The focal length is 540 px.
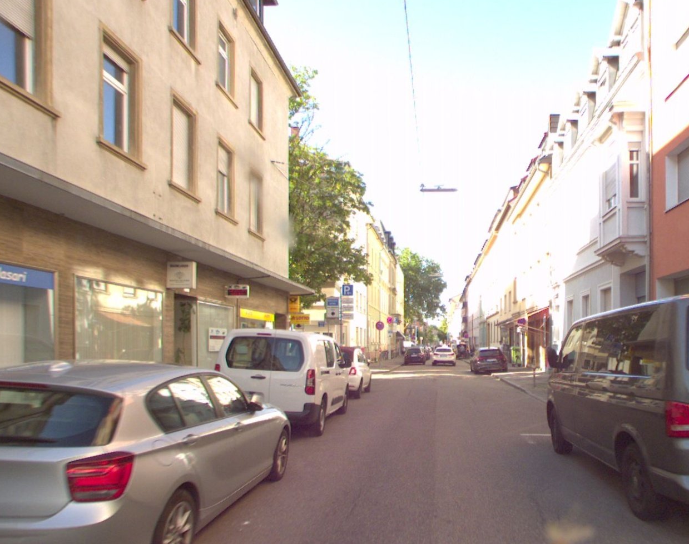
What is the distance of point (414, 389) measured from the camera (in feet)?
60.7

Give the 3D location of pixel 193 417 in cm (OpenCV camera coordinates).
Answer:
(-123, 123, 468)

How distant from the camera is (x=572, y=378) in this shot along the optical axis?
6108 mm

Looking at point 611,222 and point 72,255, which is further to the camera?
point 611,222

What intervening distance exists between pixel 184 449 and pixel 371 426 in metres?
6.80

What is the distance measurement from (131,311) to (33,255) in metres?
3.06

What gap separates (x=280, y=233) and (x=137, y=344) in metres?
10.5

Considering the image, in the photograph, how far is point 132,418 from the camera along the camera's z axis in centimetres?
363

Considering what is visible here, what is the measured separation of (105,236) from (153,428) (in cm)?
787

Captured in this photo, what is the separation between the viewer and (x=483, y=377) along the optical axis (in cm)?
2572

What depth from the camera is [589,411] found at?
5428mm

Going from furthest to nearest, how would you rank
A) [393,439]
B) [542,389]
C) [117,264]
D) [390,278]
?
[390,278] > [542,389] > [117,264] > [393,439]

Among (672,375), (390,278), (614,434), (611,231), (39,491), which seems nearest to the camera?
(39,491)

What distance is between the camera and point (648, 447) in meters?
4.02

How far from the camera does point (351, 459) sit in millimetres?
7115

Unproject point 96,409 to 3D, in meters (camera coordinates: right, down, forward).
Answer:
(-1.44, 0.83, 3.42)

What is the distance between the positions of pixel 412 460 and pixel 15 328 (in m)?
6.62

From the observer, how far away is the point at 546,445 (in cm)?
770

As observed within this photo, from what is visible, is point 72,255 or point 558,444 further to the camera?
point 72,255

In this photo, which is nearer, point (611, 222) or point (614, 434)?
point (614, 434)

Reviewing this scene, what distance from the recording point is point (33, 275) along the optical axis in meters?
9.07

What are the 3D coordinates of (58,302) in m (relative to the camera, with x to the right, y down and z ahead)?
(-4.47, 0.56, 9.57)

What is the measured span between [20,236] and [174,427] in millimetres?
6172
